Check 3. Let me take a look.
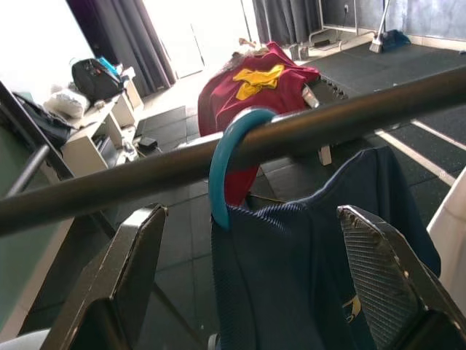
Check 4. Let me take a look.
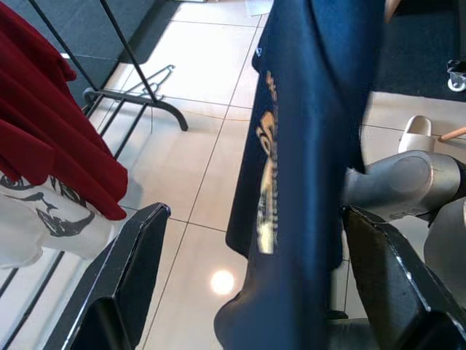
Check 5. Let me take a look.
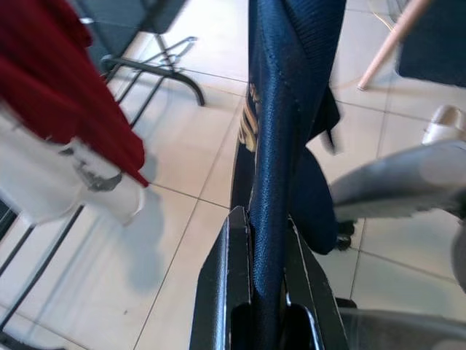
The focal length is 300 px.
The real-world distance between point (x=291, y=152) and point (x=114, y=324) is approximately 997 millimetres.
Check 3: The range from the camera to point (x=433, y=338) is 67 millimetres.
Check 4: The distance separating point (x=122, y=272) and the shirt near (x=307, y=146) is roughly 61 millimetres.
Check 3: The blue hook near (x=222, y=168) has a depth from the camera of 119 millimetres.
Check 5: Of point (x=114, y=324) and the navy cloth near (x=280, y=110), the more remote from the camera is point (x=114, y=324).
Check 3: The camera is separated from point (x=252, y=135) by 121 millimetres.
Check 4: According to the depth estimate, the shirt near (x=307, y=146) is 90 millimetres from the camera.
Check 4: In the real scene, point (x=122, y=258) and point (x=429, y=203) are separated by 404 millimetres, point to point.
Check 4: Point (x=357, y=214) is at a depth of 95 millimetres.
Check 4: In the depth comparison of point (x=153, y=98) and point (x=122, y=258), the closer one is point (x=122, y=258).
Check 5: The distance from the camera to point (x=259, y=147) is 78 millimetres.
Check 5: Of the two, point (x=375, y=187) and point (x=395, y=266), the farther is point (x=395, y=266).
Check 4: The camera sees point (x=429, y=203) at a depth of 374 millimetres.
